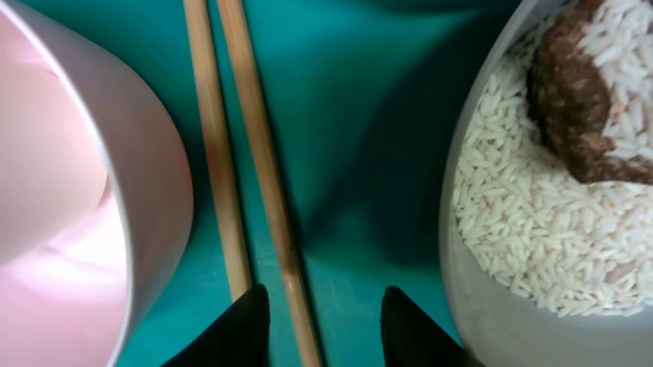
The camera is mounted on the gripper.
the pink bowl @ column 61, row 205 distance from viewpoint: 0.11 m
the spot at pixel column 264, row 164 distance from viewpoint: 0.11 m
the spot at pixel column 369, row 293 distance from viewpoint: 0.12 m
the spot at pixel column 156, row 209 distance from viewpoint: 0.09 m
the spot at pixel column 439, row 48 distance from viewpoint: 0.10 m
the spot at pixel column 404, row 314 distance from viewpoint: 0.07 m
